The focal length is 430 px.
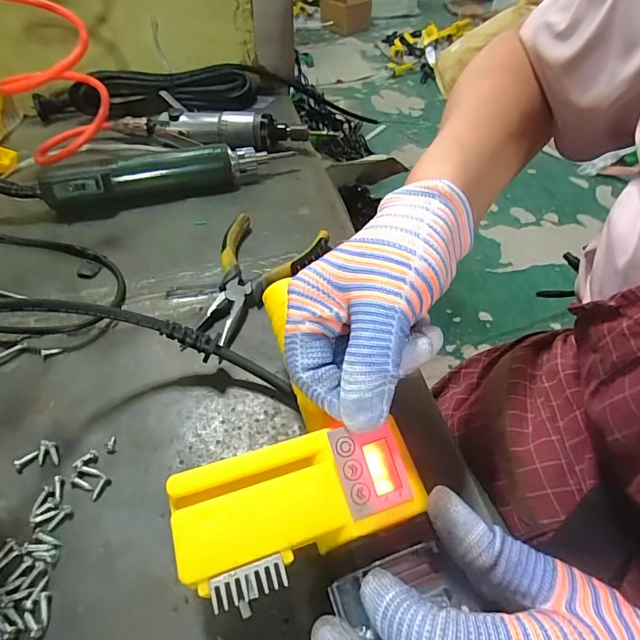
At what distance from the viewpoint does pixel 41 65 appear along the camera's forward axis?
1.789 feet

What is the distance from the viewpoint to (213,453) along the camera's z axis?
0.866ft

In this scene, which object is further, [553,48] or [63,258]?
[63,258]

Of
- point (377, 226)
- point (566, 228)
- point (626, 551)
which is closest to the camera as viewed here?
point (377, 226)

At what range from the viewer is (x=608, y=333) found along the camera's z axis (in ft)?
0.71

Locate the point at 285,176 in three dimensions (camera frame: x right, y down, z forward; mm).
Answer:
(-38, -161, 475)

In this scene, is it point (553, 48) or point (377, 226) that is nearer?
point (377, 226)

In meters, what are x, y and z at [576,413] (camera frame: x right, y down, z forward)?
(0.168, 0.060, 0.288)

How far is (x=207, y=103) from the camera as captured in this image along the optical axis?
58.1 centimetres

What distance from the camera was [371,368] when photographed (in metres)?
0.19

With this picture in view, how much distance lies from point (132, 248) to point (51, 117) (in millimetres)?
338

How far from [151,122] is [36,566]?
465 mm

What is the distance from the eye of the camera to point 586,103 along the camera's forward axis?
24.5 cm

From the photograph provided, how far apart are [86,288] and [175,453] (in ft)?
0.59

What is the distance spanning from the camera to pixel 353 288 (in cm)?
20.2

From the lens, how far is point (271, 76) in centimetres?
62.0

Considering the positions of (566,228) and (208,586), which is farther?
(566,228)

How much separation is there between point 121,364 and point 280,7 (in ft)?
1.75

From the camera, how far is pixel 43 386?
0.29 metres

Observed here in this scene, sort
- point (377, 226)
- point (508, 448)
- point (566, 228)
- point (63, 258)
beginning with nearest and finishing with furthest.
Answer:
point (377, 226) < point (508, 448) < point (63, 258) < point (566, 228)

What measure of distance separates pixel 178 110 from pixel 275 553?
1.617 ft

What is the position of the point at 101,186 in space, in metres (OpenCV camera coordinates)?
(-0.209, -0.130, 0.410)

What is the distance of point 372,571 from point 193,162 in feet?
1.30
